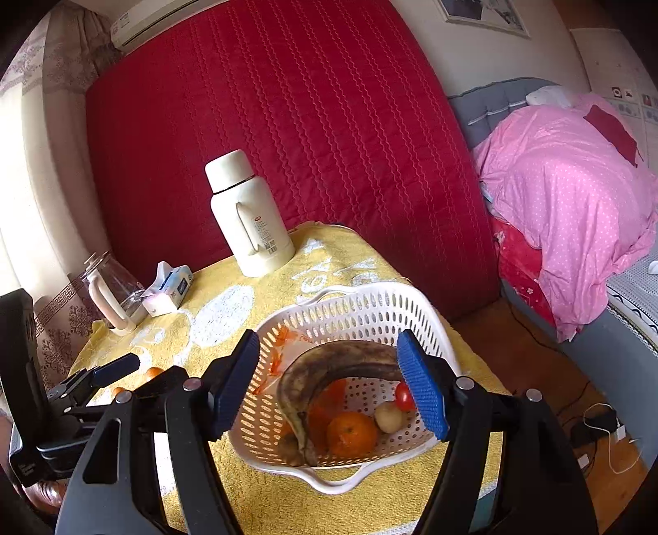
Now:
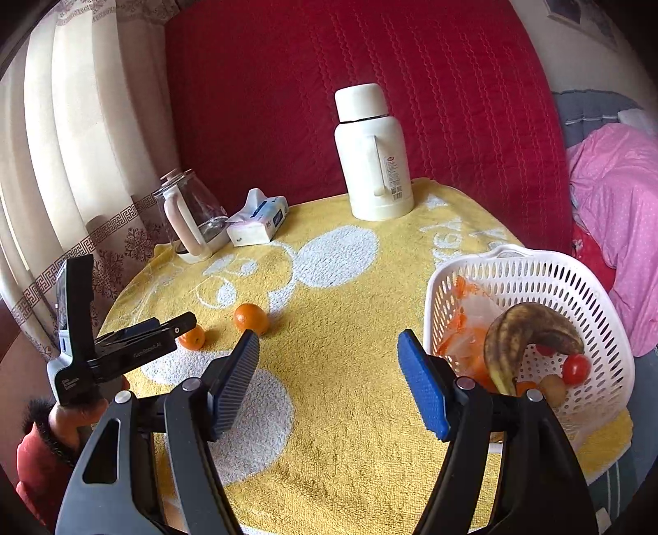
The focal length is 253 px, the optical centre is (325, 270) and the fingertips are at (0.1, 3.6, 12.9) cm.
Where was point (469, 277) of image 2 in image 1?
[293, 325]
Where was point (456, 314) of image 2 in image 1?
[273, 360]
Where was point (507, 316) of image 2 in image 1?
[297, 360]
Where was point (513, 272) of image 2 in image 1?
[339, 311]
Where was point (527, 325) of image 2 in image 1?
[317, 366]
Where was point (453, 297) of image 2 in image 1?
[274, 346]
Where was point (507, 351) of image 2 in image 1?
[287, 391]
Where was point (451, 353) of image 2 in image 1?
[264, 393]
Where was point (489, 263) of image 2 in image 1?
[310, 308]
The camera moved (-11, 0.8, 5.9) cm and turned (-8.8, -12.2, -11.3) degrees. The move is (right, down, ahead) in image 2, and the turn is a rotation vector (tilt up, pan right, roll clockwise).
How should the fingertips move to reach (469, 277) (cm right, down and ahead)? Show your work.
Match in image 1: (293, 325)
Lens distortion: too large to triangulate
Depth by eye ≈ 19.7 cm
Right of the camera ≈ 12.6 cm
Down from the camera ≈ 0.7 cm
From the fingertips = (right, down, depth) - fingertips = (12.6, 0.7, 19.7) - (0.1, 3.6, 12.9) = (12.5, -2.9, 6.8) cm
Between the fingers? no
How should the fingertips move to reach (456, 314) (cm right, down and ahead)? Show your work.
Match in image 1: (273, 360)
Lens distortion: too large to triangulate
Depth by eye ≈ 17.1 cm
Right of the camera ≈ 9.9 cm
Down from the camera ≈ 3.4 cm
From the fingertips = (right, down, depth) - fingertips = (9.9, 3.4, 17.1) - (0.1, 3.6, 12.9) = (9.8, -0.2, 4.2) cm
Between the fingers? no
